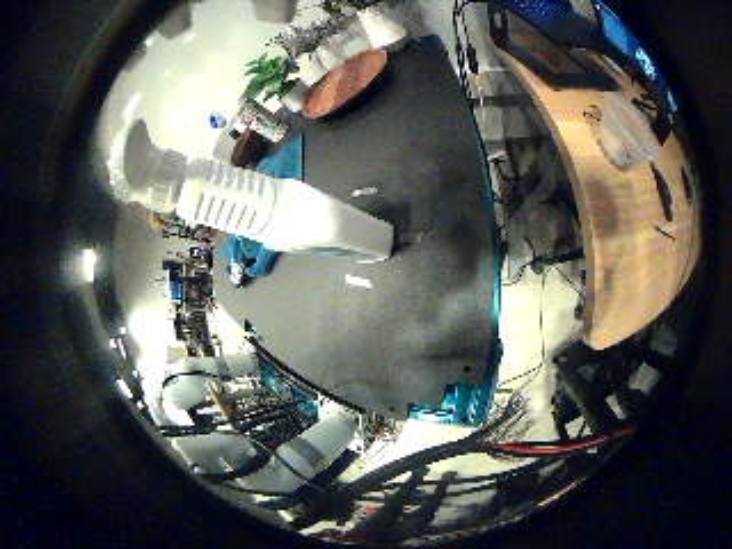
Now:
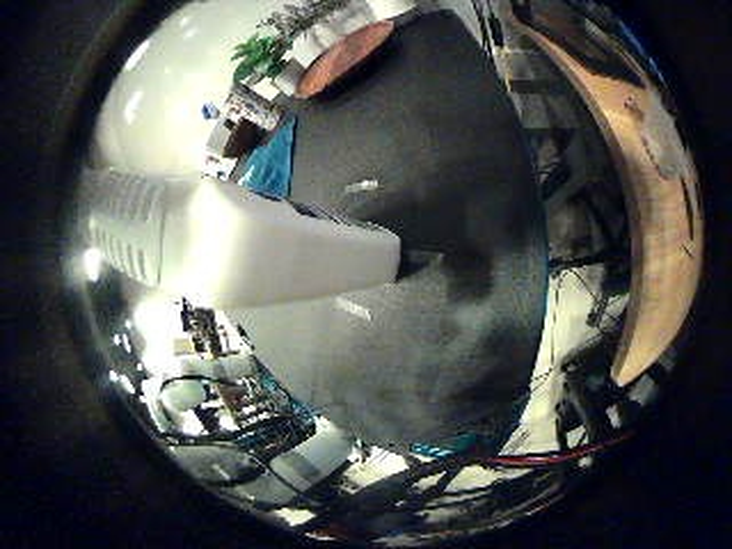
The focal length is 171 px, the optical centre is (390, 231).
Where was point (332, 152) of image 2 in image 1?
[338, 163]
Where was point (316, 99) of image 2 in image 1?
[323, 119]
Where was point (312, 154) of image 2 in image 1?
[320, 165]
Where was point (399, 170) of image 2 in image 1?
[393, 178]
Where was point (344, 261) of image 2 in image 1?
[358, 234]
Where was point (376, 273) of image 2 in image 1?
[376, 248]
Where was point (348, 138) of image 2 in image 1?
[352, 152]
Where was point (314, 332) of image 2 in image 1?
[324, 314]
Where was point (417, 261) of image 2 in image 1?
[406, 241]
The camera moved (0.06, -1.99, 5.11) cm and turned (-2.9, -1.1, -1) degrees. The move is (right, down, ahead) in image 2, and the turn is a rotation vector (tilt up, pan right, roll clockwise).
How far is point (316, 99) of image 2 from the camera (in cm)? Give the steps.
Same point in image 1: (323, 119)
Lens distortion: too large to triangulate
Estimated depth ≈ 30.2 cm
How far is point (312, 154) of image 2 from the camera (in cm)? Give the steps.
Same point in image 1: (320, 165)
Lens distortion: too large to triangulate
Estimated depth ≈ 25.4 cm
